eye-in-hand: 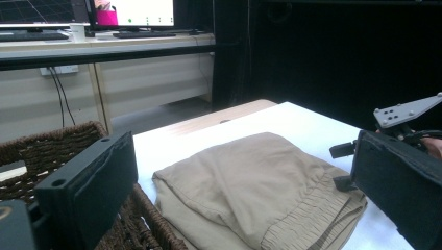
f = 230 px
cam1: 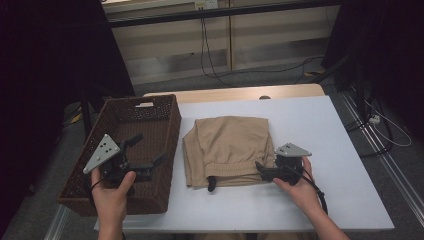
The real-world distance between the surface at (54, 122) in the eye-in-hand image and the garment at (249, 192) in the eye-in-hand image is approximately 137 cm.
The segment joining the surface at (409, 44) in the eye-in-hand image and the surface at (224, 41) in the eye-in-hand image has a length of 106 cm.
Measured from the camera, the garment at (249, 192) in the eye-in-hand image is 37 cm away.
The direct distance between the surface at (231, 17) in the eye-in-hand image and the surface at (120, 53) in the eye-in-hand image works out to 82 cm.
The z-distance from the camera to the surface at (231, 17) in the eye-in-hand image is 155 cm.
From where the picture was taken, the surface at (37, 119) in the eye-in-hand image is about 123 cm away.
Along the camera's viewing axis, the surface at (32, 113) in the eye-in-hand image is 120 cm out.
